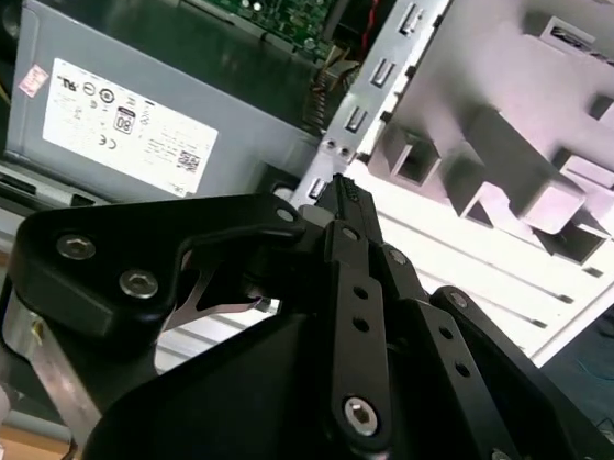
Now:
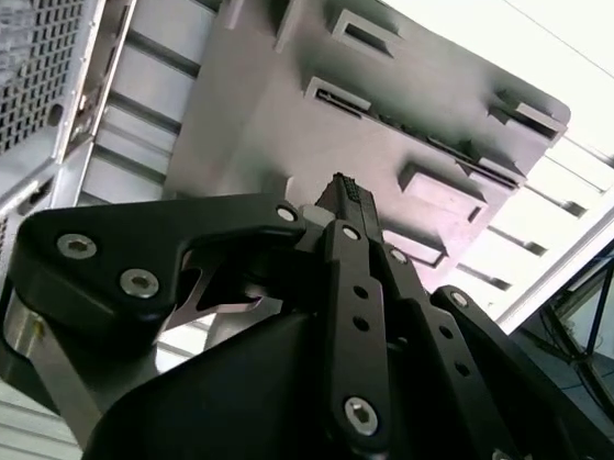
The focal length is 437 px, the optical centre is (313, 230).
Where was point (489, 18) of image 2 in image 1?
out of view
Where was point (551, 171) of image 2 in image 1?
out of view
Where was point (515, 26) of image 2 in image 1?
out of view
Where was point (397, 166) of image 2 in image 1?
[591, 99]
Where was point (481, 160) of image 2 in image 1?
out of view
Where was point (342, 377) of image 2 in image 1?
on the gripper
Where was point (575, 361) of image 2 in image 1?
out of view
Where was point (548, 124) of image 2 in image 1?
out of view
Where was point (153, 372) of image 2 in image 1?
on the gripper
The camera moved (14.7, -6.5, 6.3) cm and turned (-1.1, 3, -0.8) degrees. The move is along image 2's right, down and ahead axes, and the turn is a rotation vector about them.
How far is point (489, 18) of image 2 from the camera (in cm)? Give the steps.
Match in image 1: out of view, so can't triangulate
Depth ≈ 24.0 cm
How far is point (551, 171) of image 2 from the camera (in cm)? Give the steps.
Match in image 1: out of view, so can't triangulate
Depth ≈ 29.3 cm
